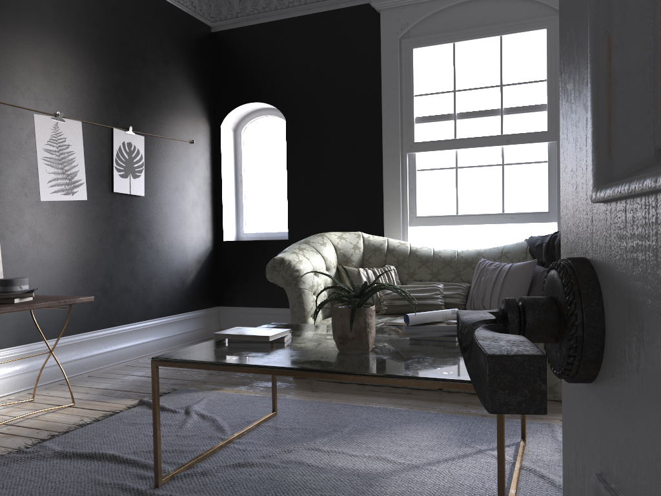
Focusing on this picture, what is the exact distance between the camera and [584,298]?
1.07 ft

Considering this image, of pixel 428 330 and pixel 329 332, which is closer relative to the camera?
pixel 428 330

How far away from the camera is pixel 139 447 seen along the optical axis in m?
2.94

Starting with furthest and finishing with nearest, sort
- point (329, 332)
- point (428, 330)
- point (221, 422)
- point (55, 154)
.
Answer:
point (55, 154) → point (221, 422) → point (329, 332) → point (428, 330)

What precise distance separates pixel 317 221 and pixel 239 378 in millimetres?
2200

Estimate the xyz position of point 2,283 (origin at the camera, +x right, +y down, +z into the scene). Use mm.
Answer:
(-1967, 146, 3437)

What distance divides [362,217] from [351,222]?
0.13 metres

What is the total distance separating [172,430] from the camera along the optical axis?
320 centimetres

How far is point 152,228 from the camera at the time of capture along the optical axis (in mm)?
5572

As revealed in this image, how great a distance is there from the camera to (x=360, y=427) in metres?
3.20

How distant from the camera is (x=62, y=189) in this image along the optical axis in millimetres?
4583

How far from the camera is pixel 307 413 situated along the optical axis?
3.48 m

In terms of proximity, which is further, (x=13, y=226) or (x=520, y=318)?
(x=13, y=226)

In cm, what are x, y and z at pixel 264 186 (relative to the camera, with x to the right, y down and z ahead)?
(-78, -85, 673)

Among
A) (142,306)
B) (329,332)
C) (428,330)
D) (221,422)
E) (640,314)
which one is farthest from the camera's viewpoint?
(142,306)

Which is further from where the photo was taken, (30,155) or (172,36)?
(172,36)

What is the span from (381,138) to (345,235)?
4.18 feet

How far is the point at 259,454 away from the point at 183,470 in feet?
1.23

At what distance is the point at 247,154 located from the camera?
268 inches

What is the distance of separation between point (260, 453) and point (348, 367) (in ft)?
3.12

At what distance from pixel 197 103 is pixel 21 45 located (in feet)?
7.20

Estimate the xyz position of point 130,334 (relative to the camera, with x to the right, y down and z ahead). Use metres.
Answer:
(-1.84, 0.69, 5.26)

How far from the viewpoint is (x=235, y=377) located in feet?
14.7
